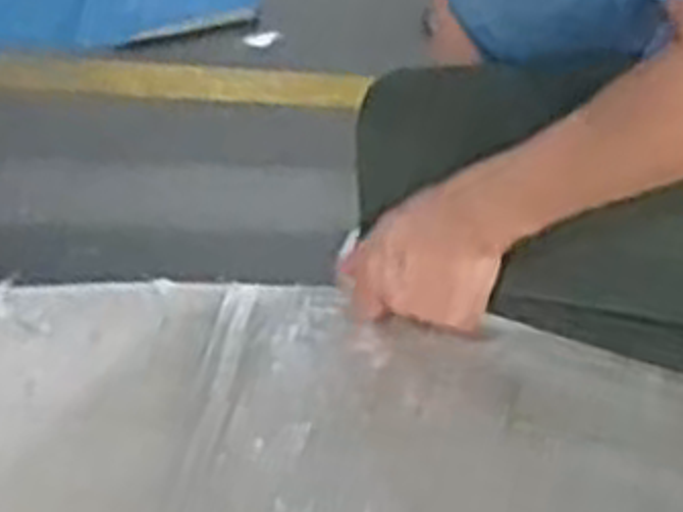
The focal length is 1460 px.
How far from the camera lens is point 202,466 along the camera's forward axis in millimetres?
993

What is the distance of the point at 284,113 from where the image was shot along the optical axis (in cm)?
258.1

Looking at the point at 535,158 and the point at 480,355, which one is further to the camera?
the point at 480,355

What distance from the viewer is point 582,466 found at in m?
1.000

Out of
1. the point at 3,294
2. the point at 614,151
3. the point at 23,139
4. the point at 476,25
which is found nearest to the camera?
the point at 614,151

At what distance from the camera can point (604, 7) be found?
901 millimetres

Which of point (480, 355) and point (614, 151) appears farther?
point (480, 355)

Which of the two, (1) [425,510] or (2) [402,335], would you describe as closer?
(1) [425,510]

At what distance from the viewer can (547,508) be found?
97.7 centimetres

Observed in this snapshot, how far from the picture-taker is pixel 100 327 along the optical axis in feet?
3.617

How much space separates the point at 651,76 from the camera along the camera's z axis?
0.905 m

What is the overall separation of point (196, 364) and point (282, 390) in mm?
68

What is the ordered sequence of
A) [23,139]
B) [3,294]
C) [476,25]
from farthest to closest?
[23,139] > [3,294] > [476,25]

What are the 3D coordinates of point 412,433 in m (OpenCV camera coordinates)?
(0.050, 0.125, 1.024)

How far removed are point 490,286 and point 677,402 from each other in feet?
0.549

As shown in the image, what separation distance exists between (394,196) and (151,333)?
0.208 metres

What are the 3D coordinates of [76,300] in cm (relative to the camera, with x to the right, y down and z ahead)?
(-20.2, 3.4, 113.0)

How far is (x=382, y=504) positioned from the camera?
981 millimetres

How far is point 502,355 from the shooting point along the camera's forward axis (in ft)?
3.513

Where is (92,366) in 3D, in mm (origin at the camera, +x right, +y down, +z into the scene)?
(-180, 80, 1069)

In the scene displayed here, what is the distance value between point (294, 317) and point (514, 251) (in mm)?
184

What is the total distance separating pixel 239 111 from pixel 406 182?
5.135 feet

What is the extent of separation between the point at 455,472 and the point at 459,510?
0.032 meters
